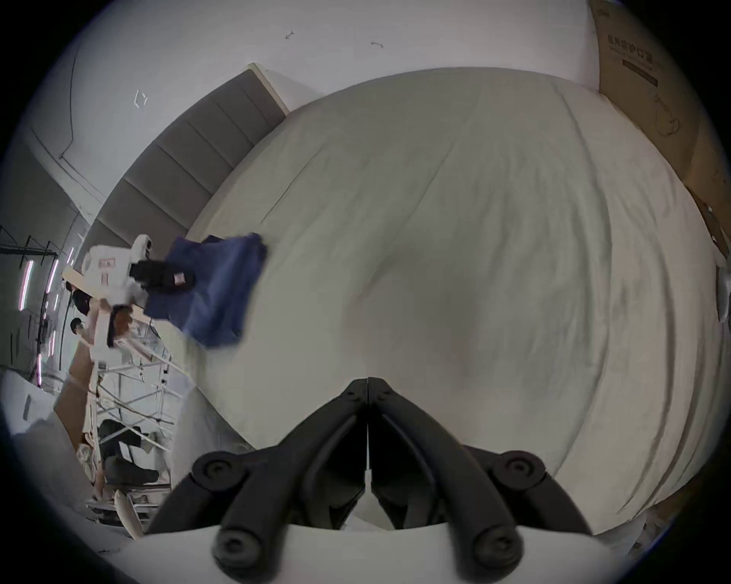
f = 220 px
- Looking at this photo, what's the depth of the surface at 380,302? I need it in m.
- Approximately 0.195 meters
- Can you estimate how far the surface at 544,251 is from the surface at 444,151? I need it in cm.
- Approximately 19.6 centimeters
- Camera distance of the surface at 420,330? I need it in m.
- Approximately 0.171 meters
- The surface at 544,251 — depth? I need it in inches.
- Approximately 5.9 inches
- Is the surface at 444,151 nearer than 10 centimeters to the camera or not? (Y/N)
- N
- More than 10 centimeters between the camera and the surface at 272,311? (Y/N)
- Y
